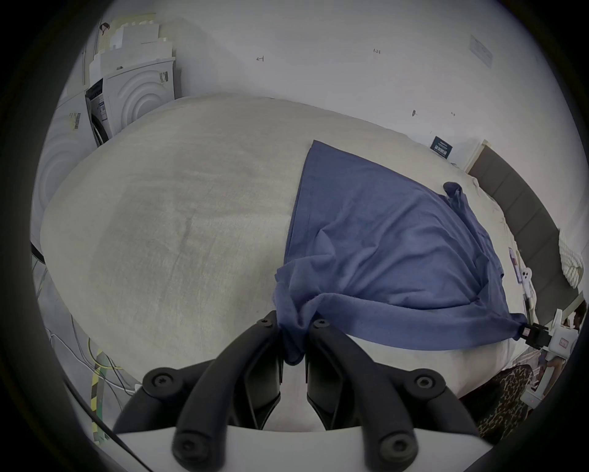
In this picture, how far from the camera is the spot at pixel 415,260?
21.8 cm.
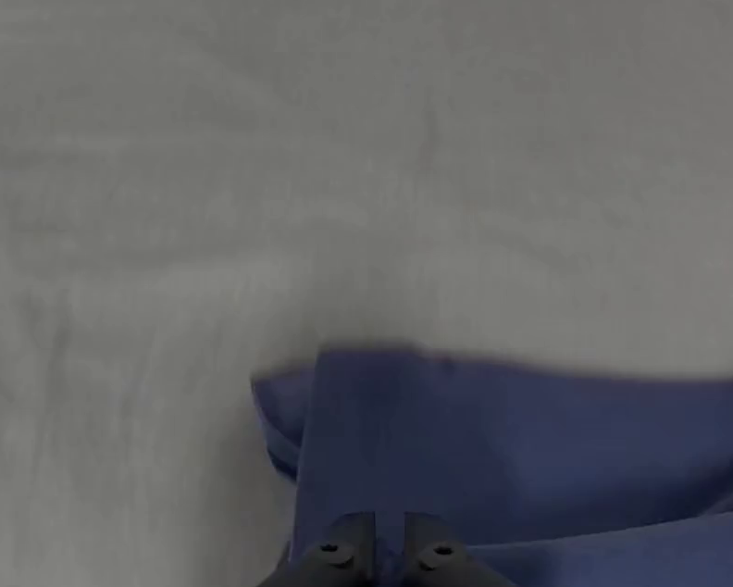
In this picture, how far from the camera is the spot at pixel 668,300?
23.2 cm.
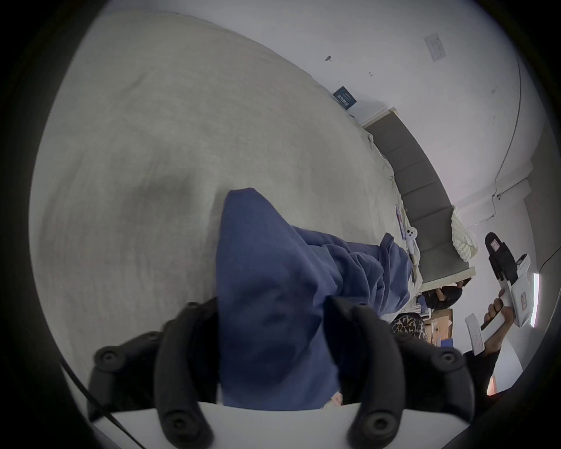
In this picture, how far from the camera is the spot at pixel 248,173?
14.6 cm.
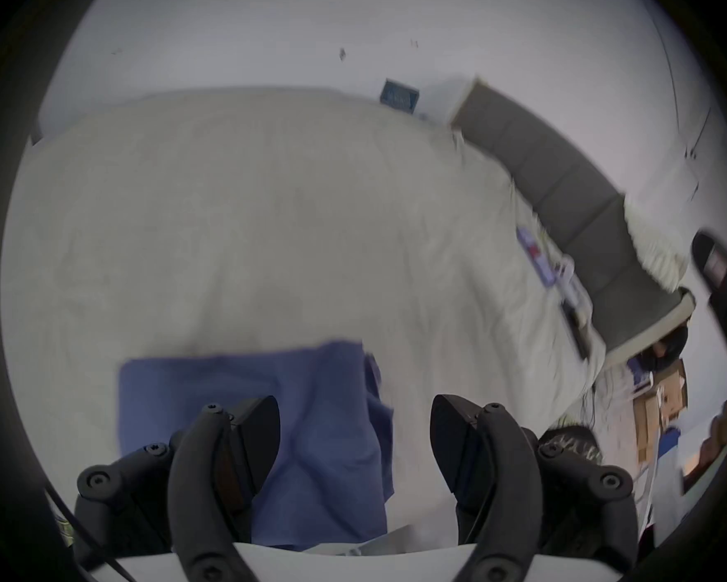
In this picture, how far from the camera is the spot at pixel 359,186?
37.0 cm.
